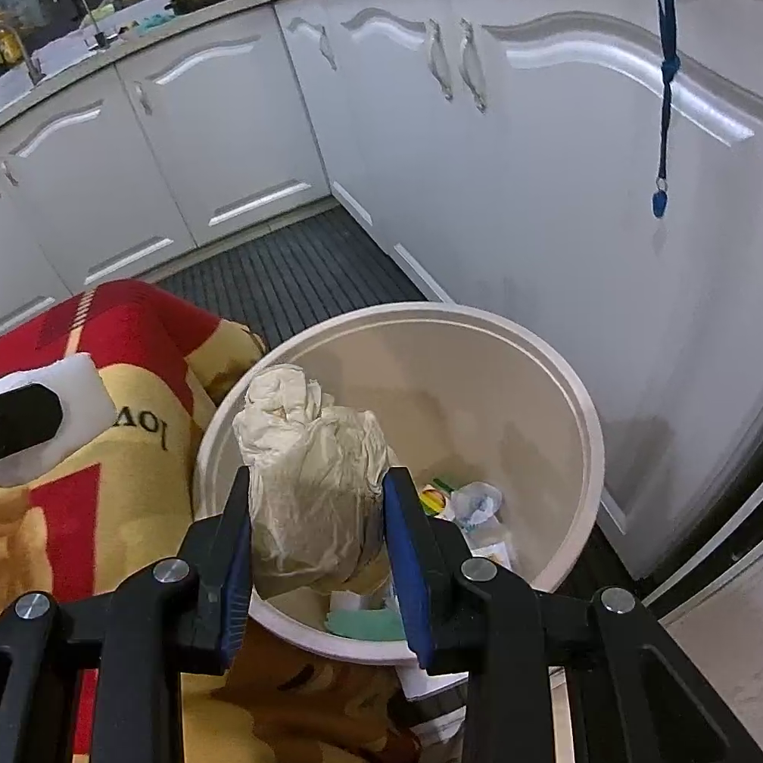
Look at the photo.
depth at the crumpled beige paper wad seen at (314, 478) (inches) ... 4.3
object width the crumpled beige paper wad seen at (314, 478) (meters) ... 0.034
